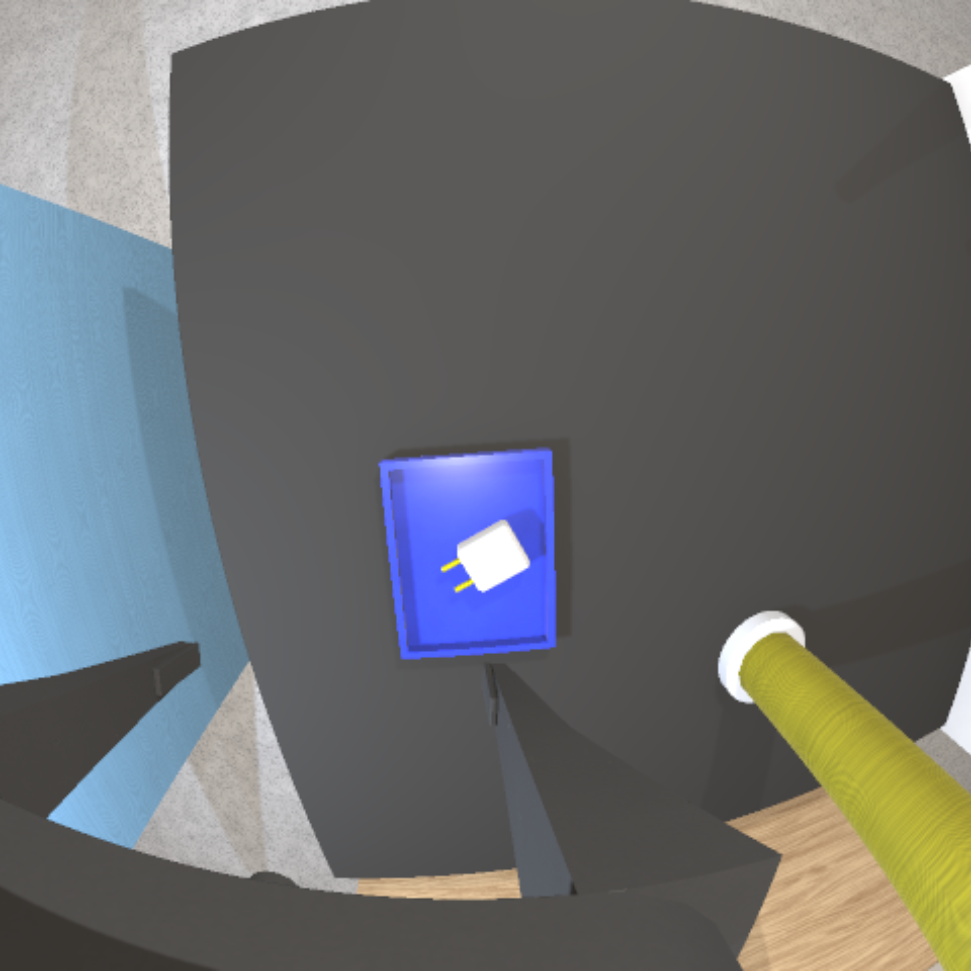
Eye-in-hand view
[request] how far are the fingertips from the plug?
[reply] 238 millimetres.
[request] The tray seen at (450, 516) — how far ahead of the fingertips along the approach axis?
[reply] 247 millimetres.
[request] On which side, left or right, of the fingers is the tray?
[reply] Right.
[request] What depth does the camera see point (215, 522) at?
[reply] 391 millimetres.
[request] Which way should you move, and how far in each direction, so you point directly at point (261, 266)?
[reply] Left by 105 millimetres and up by 213 millimetres.
[request] i need the depth for point (393, 294)
[reply] 357 millimetres.
[request] What's the sideways correction so the jaws line up with point (215, 522)?
[reply] Left by 153 millimetres.
